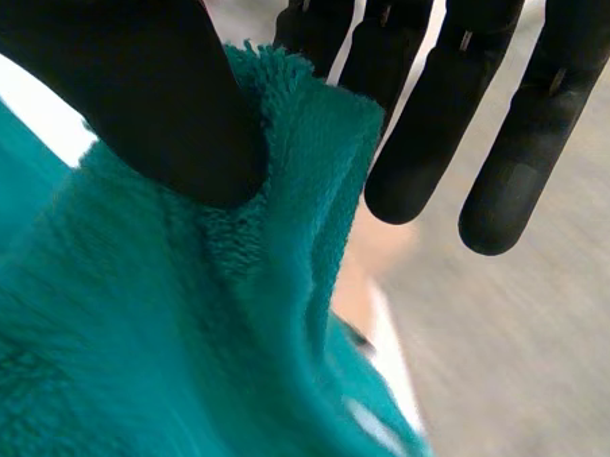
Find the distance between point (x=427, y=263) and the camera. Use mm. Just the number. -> 708
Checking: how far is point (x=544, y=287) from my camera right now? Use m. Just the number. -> 0.608
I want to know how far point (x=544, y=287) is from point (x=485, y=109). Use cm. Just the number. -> 30.7
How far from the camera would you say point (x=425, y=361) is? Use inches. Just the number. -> 25.2
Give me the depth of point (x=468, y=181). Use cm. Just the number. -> 74.0
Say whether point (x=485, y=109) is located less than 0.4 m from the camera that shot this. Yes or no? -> No.
